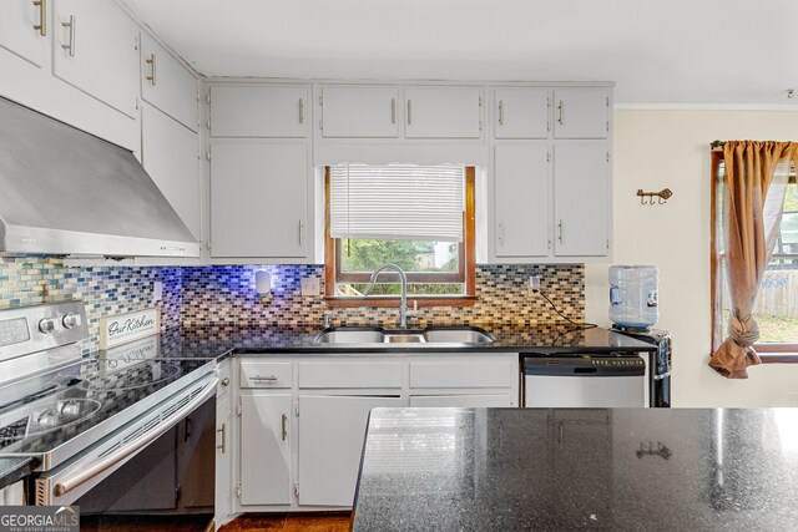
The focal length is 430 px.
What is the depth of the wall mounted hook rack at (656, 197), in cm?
290.2
